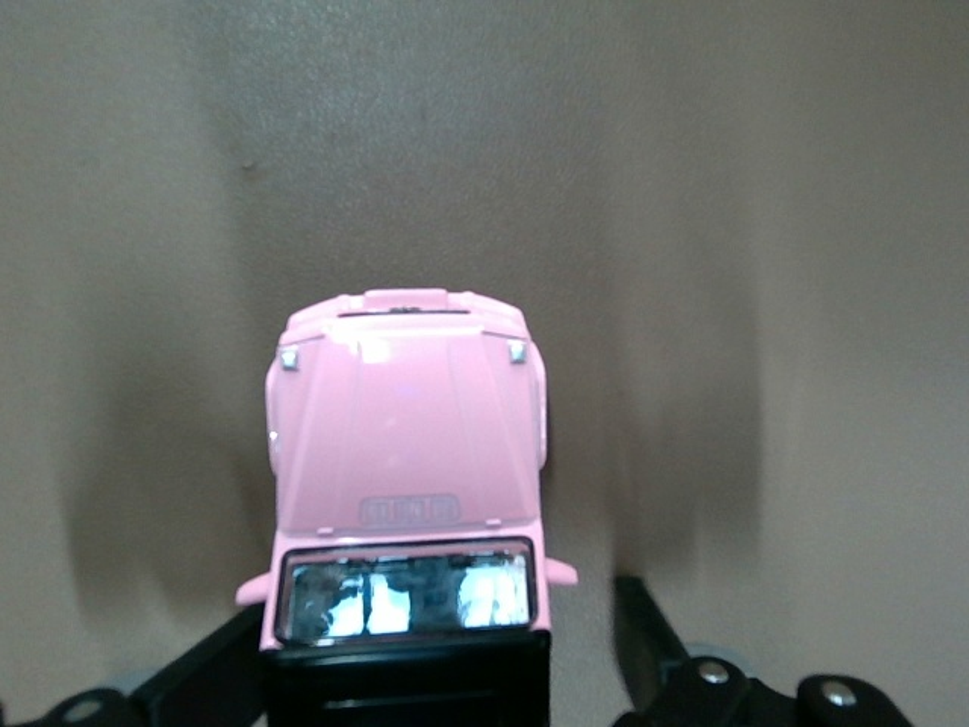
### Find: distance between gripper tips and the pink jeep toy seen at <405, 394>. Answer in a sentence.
The straight-line distance between the gripper tips and the pink jeep toy seen at <405, 394> is 83 mm.

